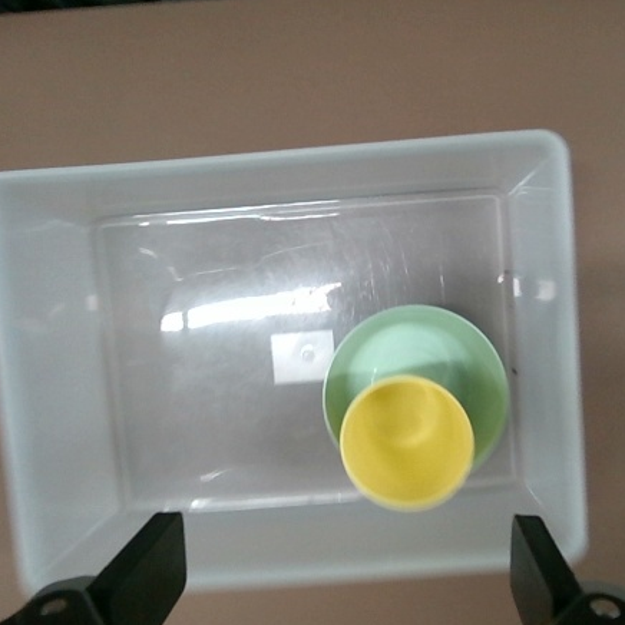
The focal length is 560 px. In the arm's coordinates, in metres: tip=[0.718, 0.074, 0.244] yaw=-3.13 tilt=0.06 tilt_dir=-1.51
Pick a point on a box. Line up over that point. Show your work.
Box: at (43, 346)
Where the gripper would land: (367, 432)
Offset right in the picture ≈ -0.200 m
Offset up in the picture ≈ 0.057 m
Picture right, in the arm's axes = (cos(yaw), sin(yaw)) = (cos(-3.13), sin(-3.13)) = (-1.000, -0.012)
Picture up, in the arm's axes = (-sin(yaw), cos(yaw)) = (0.012, -1.000)
Move = offset right × picture right + offset up × picture up = -0.200 × (-1.000, -0.012) + 0.057 × (0.012, -1.000) = (0.201, -0.055) m
Target = tip + move = (0.718, 0.074) + (0.201, -0.055) = (0.919, 0.019) m
Length of the move = √(0.201² + (-0.055)²) = 0.208 m
Already lined up (within 0.02 m)? 0.208 ≥ 0.02, so no
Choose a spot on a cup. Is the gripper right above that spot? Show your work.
Cup: at (406, 443)
Where the gripper would land: (367, 432)
Offset right in the picture ≈ 0.024 m
Offset up in the picture ≈ -0.010 m
Picture right, in the arm's axes = (cos(yaw), sin(yaw)) = (cos(-3.13), sin(-3.13)) = (-1.000, -0.012)
Picture up, in the arm's axes = (-sin(yaw), cos(yaw)) = (0.012, -1.000)
Move = offset right × picture right + offset up × picture up = 0.024 × (-1.000, -0.012) + (-0.010) × (0.012, -1.000) = (-0.024, 0.010) m
Target = tip + move = (0.718, 0.074) + (-0.024, 0.010) = (0.694, 0.084) m
Length of the move = √((-0.024)² + 0.010²) = 0.026 m
Lined up (within 0.02 m)? 0.026 ≥ 0.02, so no
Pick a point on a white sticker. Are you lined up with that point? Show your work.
White sticker: at (301, 359)
Where the gripper would land: (367, 432)
Offset right in the picture ≈ -0.050 m
Offset up in the picture ≈ 0.043 m
Picture right, in the arm's axes = (cos(yaw), sin(yaw)) = (cos(-3.13), sin(-3.13)) = (-1.000, -0.012)
Picture up, in the arm's axes = (-sin(yaw), cos(yaw)) = (0.012, -1.000)
Move = offset right × picture right + offset up × picture up = -0.050 × (-1.000, -0.012) + 0.043 × (0.012, -1.000) = (0.051, -0.042) m
Target = tip + move = (0.718, 0.074) + (0.051, -0.042) = (0.769, 0.032) m
Length of the move = √(0.051² + (-0.042)²) = 0.066 m
Lined up (within 0.02 m)? 0.066 ≥ 0.02, so no
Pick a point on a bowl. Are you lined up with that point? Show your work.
Bowl: at (436, 346)
Where the gripper would land: (367, 432)
Offset right in the picture ≈ 0.046 m
Offset up in the picture ≈ 0.051 m
Picture right, in the arm's axes = (cos(yaw), sin(yaw)) = (cos(-3.13), sin(-3.13)) = (-1.000, -0.012)
Picture up, in the arm's axes = (-sin(yaw), cos(yaw)) = (0.012, -1.000)
Move = offset right × picture right + offset up × picture up = 0.046 × (-1.000, -0.012) + 0.051 × (0.012, -1.000) = (-0.045, -0.052) m
Target = tip + move = (0.718, 0.074) + (-0.045, -0.052) = (0.673, 0.022) m
Length of the move = √((-0.045)² + (-0.052)²) = 0.069 m
Lined up (within 0.02 m)? 0.069 ≥ 0.02, so no
